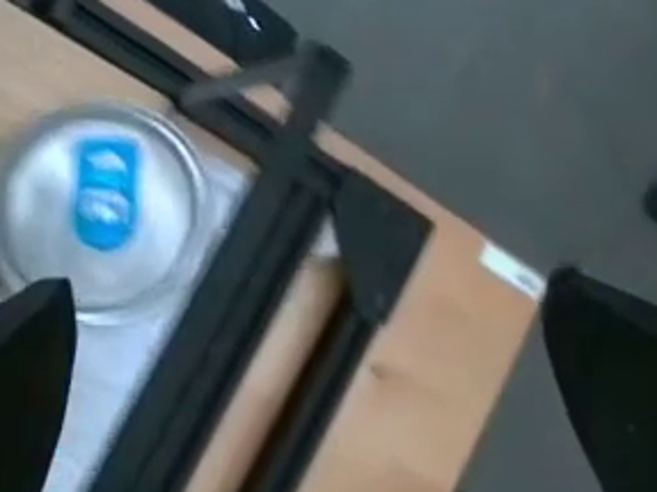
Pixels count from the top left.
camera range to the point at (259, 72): 8.6 inches
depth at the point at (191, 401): 13.7 inches
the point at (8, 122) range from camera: 10.6 inches
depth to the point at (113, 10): 12.3 inches
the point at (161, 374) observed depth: 13.2 inches
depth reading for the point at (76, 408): 12.8 inches
